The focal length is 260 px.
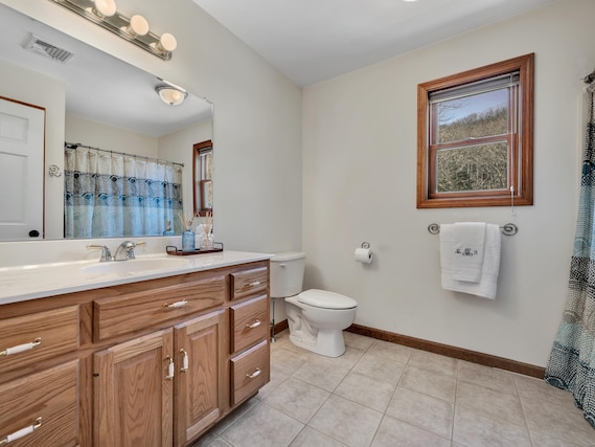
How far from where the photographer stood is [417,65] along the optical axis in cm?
219

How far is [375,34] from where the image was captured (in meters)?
1.99

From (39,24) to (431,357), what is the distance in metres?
3.00

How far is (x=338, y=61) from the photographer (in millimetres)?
2308

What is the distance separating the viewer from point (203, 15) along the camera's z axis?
1719mm

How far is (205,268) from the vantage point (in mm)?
1130

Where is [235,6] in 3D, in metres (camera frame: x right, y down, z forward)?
(-0.40, -1.40, 1.69)

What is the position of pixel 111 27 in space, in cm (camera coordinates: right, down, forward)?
(-93, -98, 128)

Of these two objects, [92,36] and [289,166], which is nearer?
[92,36]

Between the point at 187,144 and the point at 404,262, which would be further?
the point at 404,262

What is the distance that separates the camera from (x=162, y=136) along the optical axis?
5.06 ft

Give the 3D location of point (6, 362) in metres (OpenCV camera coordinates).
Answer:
(-0.73, 0.35, 0.63)

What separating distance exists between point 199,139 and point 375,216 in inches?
61.4

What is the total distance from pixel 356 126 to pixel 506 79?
1.08 metres

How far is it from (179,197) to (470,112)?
88.0 inches

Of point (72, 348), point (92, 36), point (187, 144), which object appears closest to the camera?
point (72, 348)

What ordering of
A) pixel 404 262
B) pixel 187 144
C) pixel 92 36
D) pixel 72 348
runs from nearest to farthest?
1. pixel 72 348
2. pixel 92 36
3. pixel 187 144
4. pixel 404 262

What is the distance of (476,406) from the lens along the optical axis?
60.4 inches

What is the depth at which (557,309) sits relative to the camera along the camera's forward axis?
178 centimetres

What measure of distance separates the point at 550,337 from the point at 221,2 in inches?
118

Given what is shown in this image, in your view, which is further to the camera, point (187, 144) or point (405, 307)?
point (405, 307)

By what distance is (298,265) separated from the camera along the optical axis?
7.58 ft

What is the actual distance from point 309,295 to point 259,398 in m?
0.81
